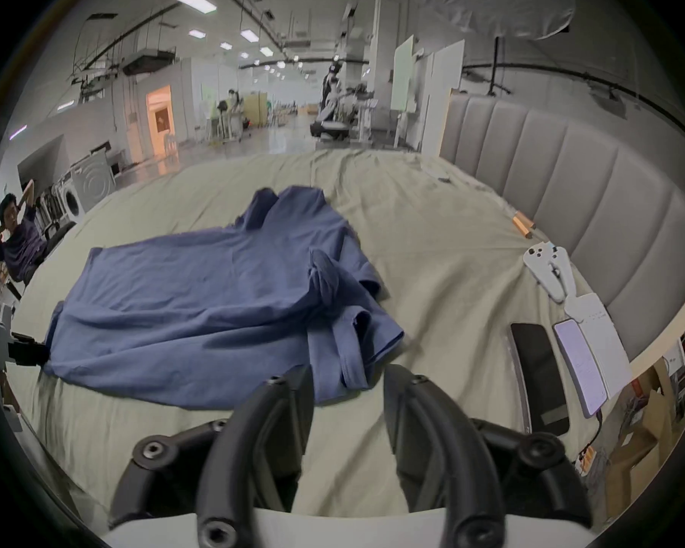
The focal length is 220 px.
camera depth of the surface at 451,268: 0.301m
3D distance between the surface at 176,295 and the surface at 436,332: 0.340m
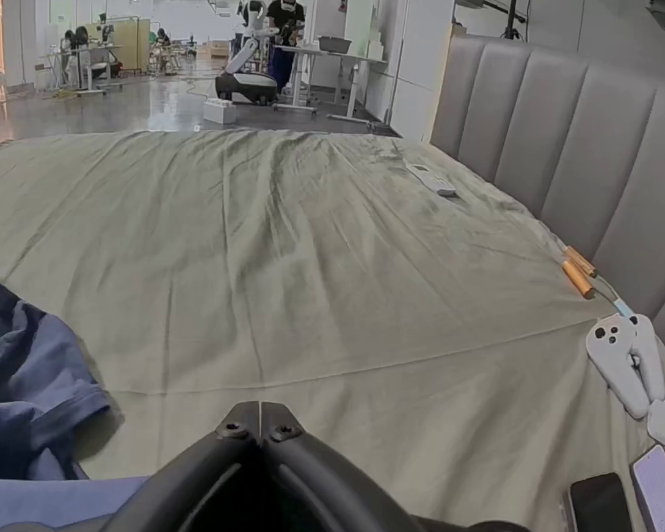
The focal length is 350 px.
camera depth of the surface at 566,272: 0.488m
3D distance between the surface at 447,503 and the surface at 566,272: 0.442m
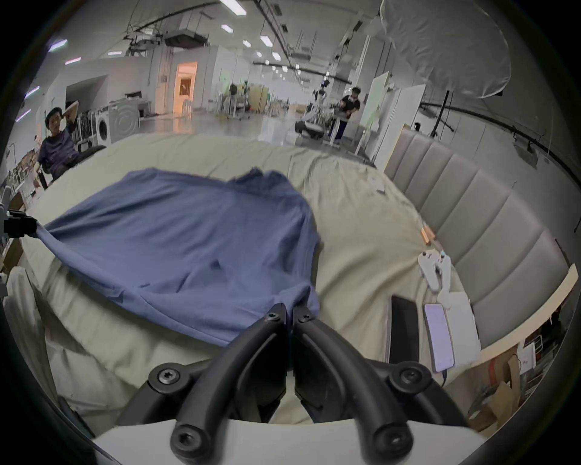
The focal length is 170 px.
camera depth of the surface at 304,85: 4.856m
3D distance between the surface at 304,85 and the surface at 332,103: 2.969m
